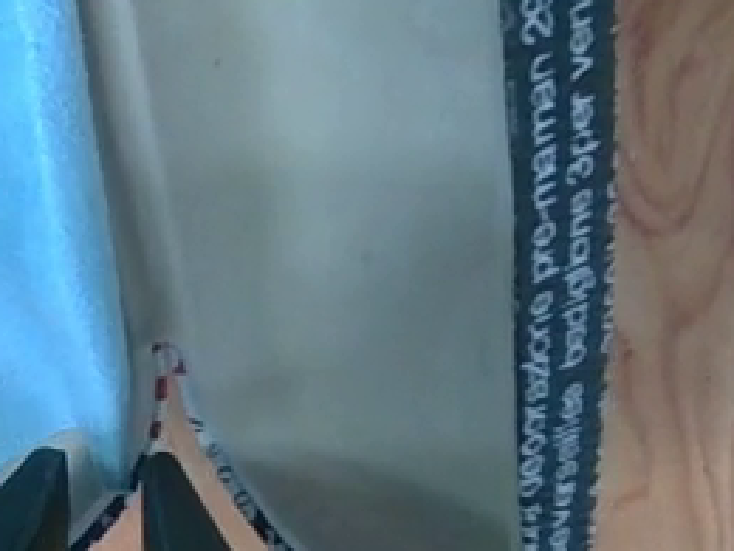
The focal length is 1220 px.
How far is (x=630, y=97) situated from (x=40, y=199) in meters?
0.067

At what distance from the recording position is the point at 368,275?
0.424 feet

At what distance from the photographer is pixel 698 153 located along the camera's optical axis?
0.482 feet

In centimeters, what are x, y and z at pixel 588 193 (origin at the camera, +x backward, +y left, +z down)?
(-8.9, -1.5, -0.6)

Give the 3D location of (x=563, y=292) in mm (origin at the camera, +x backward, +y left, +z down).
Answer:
(-93, -14, 1)

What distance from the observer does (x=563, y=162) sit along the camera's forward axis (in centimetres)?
8.8

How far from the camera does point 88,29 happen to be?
13.0 cm

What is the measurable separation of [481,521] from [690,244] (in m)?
0.048

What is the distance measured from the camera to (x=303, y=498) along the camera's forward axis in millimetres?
142

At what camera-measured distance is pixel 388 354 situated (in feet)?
0.427

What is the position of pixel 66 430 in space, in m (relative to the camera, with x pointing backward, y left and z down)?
(-0.145, 0.037, 0.019)

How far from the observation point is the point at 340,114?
0.128 meters

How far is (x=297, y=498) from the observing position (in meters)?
0.143

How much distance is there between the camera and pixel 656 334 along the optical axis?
0.522ft

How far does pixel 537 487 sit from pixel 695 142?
0.192ft
